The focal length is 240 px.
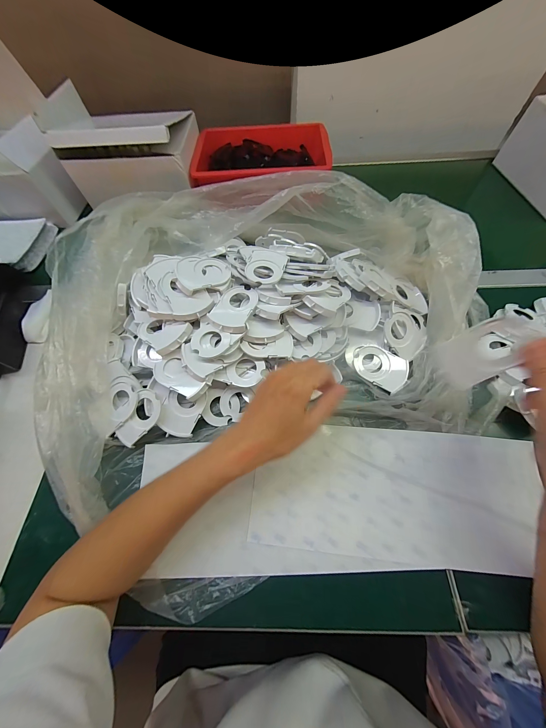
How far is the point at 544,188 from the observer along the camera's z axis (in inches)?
19.15

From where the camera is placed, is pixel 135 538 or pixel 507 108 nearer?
pixel 135 538

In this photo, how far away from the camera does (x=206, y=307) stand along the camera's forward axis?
0.33 m

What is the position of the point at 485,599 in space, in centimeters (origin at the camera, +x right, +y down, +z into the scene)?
(21.9, 24.2, 24.2)

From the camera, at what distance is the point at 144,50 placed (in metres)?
0.57

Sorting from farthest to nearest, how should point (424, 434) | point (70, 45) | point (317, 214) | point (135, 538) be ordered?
point (70, 45)
point (317, 214)
point (424, 434)
point (135, 538)

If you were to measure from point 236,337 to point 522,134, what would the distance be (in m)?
0.77

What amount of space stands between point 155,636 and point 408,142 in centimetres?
144.0

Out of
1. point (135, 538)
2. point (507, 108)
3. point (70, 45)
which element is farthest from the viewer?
point (507, 108)

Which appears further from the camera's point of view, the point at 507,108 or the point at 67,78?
the point at 507,108

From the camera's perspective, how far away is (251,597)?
0.25m

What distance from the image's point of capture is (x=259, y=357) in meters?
0.33

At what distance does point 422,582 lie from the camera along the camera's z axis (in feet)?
0.83

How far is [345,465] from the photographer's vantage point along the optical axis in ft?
0.99

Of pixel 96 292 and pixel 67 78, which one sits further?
pixel 67 78

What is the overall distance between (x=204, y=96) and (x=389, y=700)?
4.279ft

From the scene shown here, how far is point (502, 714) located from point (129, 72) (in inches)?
57.49

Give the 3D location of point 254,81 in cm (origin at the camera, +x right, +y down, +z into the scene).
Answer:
(-6.7, -101.3, 84.4)

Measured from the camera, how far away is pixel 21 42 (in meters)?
0.42

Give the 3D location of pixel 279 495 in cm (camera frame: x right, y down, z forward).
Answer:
(0.8, 16.2, 29.0)

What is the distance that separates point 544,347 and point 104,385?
49.0cm

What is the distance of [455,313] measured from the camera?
316 mm

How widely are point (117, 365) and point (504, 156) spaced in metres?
0.92
